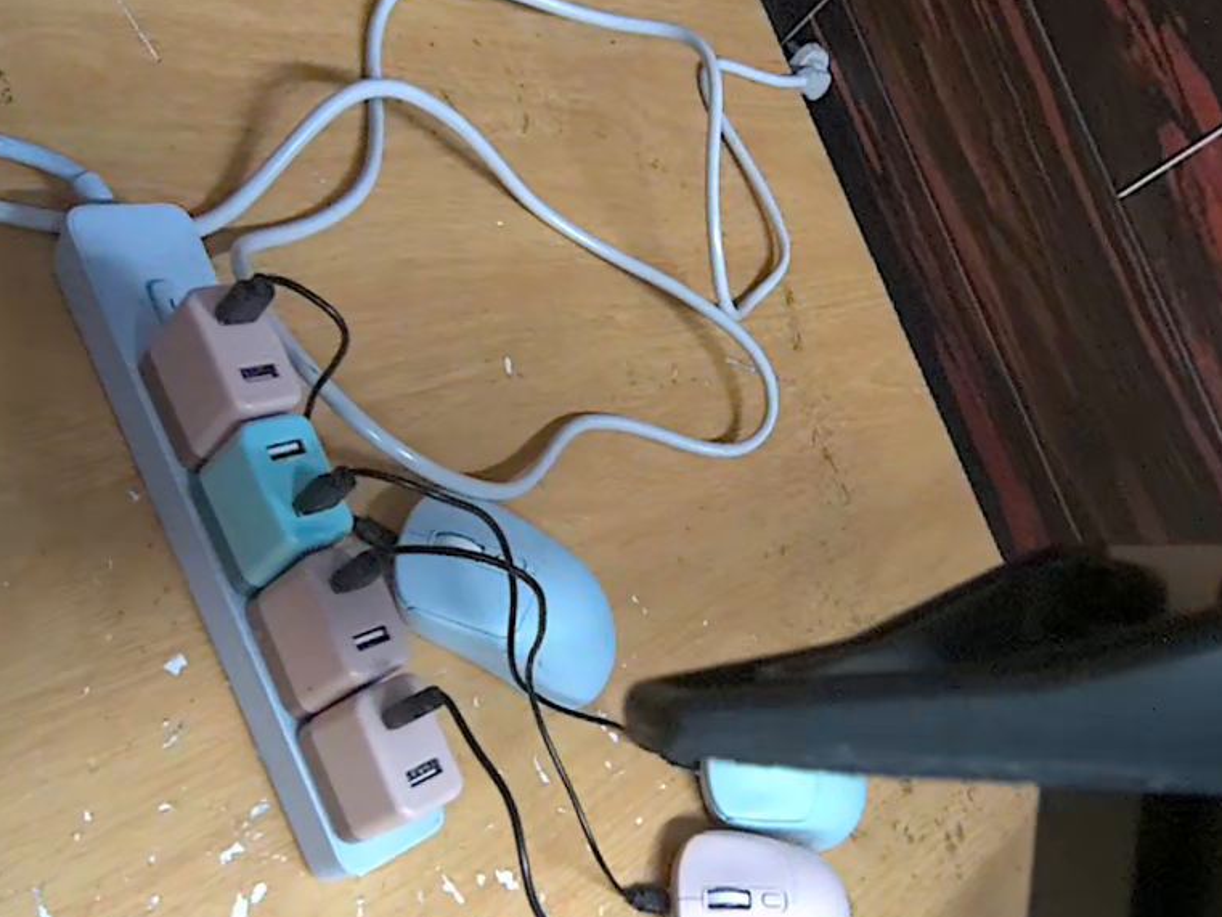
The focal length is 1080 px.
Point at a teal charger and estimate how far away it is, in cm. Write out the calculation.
Location: (273, 456)
Edges: (212, 527), (328, 469)
Span in the image = √((328 - 212)² + (527 - 469)²) = 130 px
Real span ≈ 4.1 cm
Depth = focal length · real span / span in the image = 1080 · 4.1 / 130 = 34.1 cm
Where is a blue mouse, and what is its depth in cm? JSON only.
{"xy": [445, 590], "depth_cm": 41.4}
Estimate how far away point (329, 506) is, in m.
0.336
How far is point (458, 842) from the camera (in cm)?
41.8
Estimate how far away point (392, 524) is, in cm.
43.9
